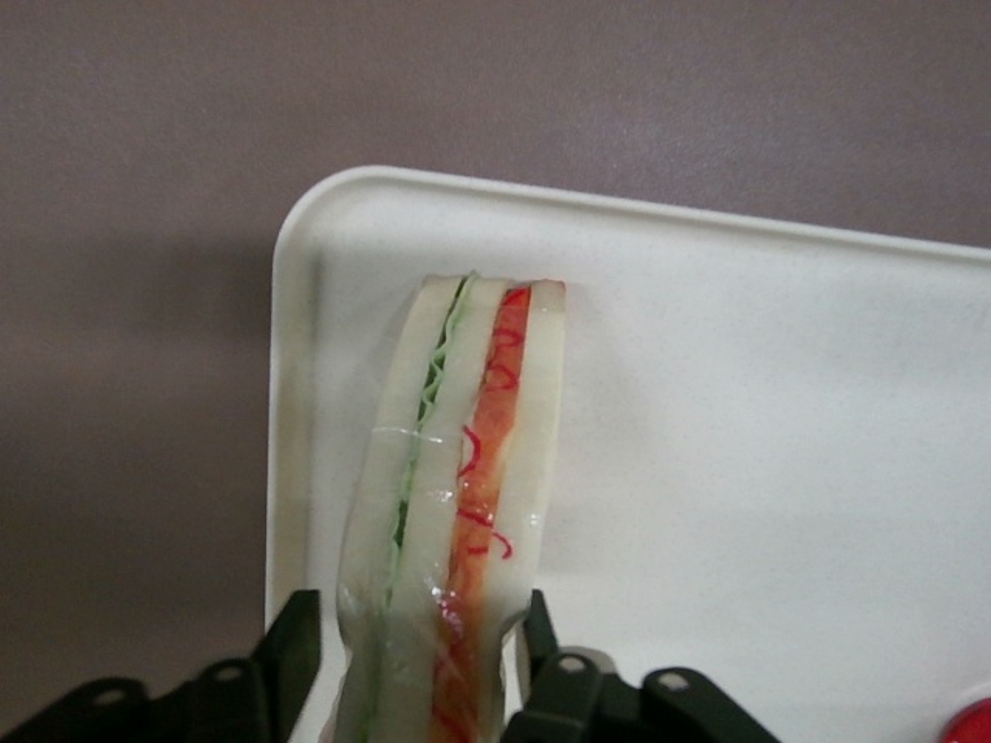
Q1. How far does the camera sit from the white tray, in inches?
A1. 9 inches.

